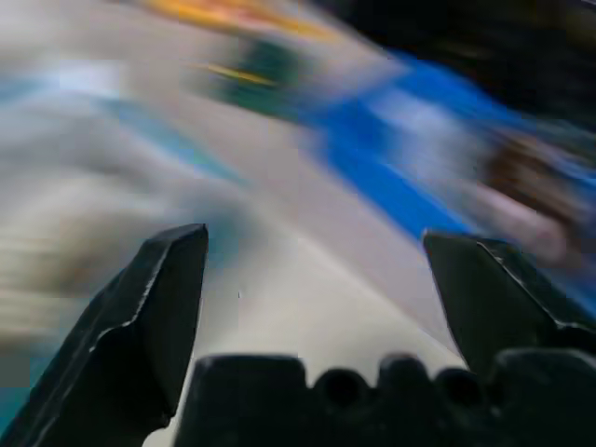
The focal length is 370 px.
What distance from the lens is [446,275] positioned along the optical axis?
91 millimetres

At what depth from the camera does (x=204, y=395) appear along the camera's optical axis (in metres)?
0.05

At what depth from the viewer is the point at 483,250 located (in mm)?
75

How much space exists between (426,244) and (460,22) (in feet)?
3.27

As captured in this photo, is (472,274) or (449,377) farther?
(472,274)

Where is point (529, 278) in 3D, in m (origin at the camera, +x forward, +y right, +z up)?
(0.066, 0.043, -0.010)

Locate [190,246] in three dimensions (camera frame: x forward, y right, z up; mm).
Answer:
(85, -24, -5)

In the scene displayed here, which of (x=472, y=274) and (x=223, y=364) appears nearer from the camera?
(x=223, y=364)

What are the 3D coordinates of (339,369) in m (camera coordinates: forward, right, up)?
(0.056, 0.007, -0.022)

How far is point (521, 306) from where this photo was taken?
0.06 metres

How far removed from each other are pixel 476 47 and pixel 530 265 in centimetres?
102.2

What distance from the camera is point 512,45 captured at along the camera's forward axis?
886mm

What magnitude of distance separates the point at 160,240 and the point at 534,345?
0.238 feet

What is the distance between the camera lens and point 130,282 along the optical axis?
6.5cm

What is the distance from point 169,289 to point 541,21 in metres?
1.11

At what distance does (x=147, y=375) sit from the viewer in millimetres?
63

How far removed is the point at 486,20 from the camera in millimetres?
878

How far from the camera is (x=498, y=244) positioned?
0.250 feet

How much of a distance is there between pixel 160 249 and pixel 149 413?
0.03m

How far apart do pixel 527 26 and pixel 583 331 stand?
107.6 cm
